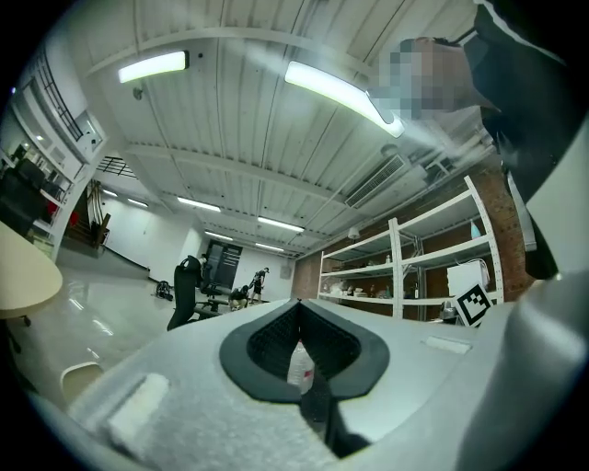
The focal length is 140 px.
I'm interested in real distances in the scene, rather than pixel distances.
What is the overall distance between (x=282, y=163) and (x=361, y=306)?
3.04m

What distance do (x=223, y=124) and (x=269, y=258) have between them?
544.9cm

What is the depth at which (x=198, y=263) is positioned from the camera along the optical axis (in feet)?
4.36

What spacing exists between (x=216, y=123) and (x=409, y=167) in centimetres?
277.5

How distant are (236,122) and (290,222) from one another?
3065 mm

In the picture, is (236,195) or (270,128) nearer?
(270,128)

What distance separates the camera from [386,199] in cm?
208.7

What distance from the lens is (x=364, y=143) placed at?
5.206 feet

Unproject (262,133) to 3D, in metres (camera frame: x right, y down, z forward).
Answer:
(-0.489, -1.397, 1.714)

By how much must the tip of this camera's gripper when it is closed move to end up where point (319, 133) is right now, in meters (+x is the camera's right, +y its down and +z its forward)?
(0.294, -1.352, 1.500)

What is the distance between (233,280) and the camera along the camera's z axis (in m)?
5.52

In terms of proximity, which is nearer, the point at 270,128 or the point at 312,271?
the point at 270,128

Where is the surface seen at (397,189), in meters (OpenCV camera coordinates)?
(1.548, -0.644, 1.832)

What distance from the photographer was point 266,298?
18.585 feet

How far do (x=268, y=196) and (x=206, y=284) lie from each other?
289.4cm

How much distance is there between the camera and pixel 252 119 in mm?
1503

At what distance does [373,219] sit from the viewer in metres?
2.66

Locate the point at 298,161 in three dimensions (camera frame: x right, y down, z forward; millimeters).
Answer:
(26, -1142, 2117)

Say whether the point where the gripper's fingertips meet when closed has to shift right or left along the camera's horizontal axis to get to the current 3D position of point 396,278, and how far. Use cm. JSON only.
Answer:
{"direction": "right", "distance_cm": 110.8}

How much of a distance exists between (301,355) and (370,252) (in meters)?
2.26

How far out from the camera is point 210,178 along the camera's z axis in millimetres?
2739

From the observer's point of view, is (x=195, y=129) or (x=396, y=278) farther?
(x=195, y=129)

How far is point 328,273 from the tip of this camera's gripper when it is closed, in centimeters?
293.0

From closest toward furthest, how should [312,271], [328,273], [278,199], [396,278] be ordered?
[396,278] < [328,273] < [278,199] < [312,271]

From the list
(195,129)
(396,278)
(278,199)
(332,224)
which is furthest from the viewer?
(332,224)

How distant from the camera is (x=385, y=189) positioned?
1.91 meters

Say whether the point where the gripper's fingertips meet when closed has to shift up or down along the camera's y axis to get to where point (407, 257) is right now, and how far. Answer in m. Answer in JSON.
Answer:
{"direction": "down", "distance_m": 0.351}
